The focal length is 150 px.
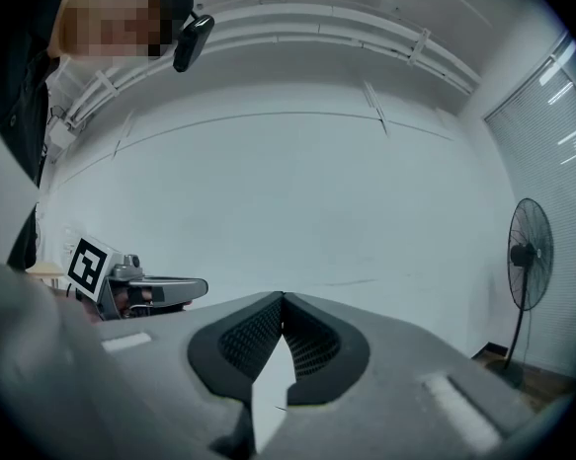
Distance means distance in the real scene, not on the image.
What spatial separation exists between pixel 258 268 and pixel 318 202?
0.448 m

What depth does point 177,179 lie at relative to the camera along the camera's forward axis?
794 mm

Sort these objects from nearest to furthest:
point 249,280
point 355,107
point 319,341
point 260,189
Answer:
1. point 319,341
2. point 249,280
3. point 260,189
4. point 355,107

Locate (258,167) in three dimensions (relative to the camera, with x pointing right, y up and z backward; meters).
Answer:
(-0.167, 0.354, -0.793)

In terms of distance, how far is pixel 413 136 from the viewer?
830 millimetres

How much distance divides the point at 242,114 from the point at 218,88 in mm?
523

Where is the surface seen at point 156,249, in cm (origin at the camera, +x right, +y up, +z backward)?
(-79.7, -12.9, -73.4)

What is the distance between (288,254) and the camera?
72.4 centimetres

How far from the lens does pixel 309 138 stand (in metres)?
0.818

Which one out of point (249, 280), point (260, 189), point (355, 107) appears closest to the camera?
point (249, 280)

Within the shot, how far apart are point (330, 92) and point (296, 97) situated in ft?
0.951

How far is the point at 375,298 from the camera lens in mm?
685

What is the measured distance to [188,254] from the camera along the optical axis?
72.8 centimetres

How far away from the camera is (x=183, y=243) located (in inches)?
29.02

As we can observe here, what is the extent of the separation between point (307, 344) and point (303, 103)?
49.83 inches

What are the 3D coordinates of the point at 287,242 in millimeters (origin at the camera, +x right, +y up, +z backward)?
(-5, -61, -732)

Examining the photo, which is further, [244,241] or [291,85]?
[291,85]

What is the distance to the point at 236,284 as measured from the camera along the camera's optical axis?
0.705 meters

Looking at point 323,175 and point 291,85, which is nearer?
point 323,175

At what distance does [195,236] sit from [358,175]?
3.205 ft

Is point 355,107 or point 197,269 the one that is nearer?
point 197,269

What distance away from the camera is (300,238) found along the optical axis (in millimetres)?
734

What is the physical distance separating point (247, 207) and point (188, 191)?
1.330 feet
